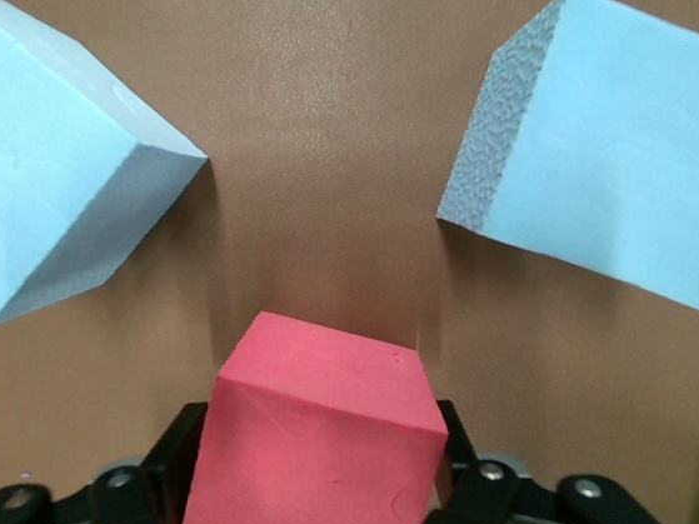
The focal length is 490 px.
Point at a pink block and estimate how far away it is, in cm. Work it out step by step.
Pixel: (324, 439)
Opposite edges: (205, 421), (434, 475)
Size in pixels = √((434 - 205)² + (475 - 421)²) = 235 px
True size ≈ 5.8 cm
Depth = focal length × true size / size in pixels = 490 × 5.8 / 235 = 12.1 cm
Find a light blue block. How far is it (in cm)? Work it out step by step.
Pixel: (602, 161)
Opposite edges: (575, 263), (662, 20)
Size in pixels = √((662 - 575)² + (263 - 20)²) = 258 px
True size ≈ 5.9 cm
Depth = focal length × true size / size in pixels = 490 × 5.9 / 258 = 11.2 cm
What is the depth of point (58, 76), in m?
0.110
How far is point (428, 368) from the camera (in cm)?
17.9
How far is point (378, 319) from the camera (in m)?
0.177
